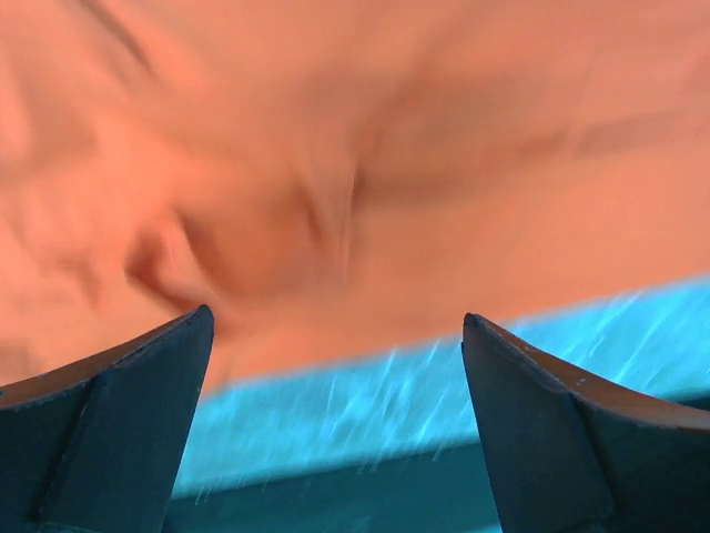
Input: How far is the orange cloth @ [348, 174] from the end of the gripper fingers?
Output: 11.1 centimetres
